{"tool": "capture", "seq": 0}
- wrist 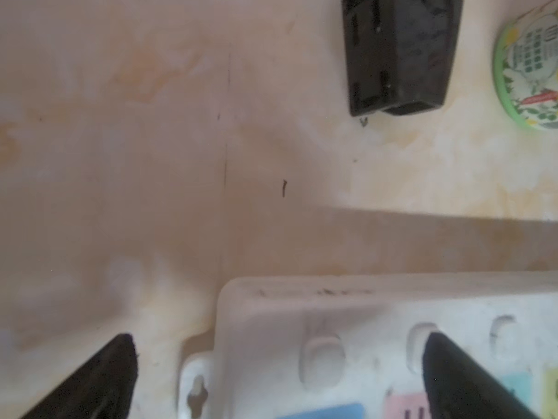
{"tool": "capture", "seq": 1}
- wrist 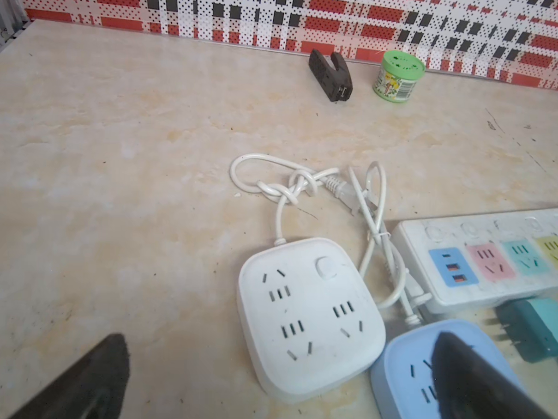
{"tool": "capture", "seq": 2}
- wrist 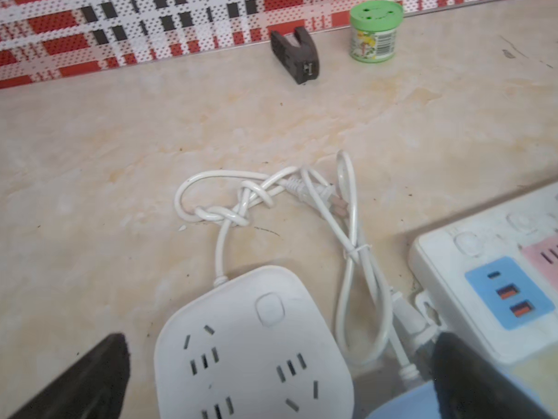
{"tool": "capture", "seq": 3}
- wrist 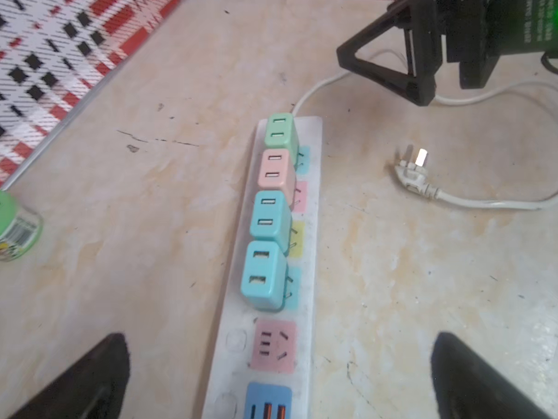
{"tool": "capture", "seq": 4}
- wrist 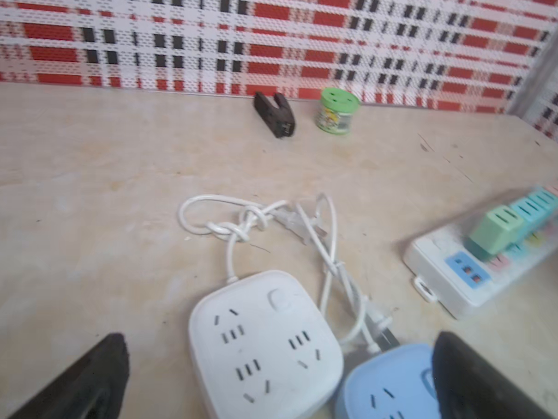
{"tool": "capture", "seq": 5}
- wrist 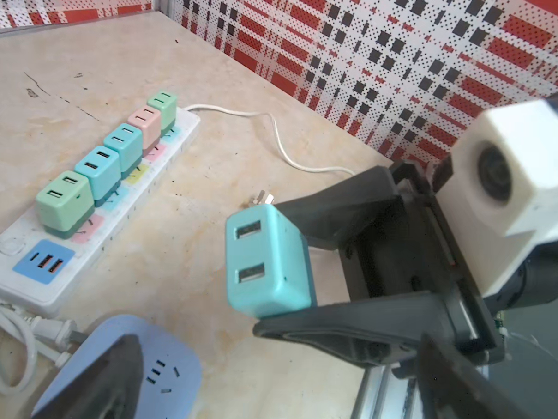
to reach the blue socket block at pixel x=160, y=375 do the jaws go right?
No.
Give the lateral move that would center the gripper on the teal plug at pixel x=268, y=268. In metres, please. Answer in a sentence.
The lateral move that lines the hand up with the teal plug at pixel x=268, y=268 is 0.003 meters left.
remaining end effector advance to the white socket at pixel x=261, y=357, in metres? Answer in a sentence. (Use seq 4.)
The forward distance from the fingertips along the gripper's pointing direction to the white socket at pixel x=261, y=357 is 0.079 meters.
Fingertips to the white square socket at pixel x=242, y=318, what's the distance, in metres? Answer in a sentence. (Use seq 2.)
Distance from the claw tips to the white square socket at pixel x=242, y=318 is estimated at 0.100 meters.
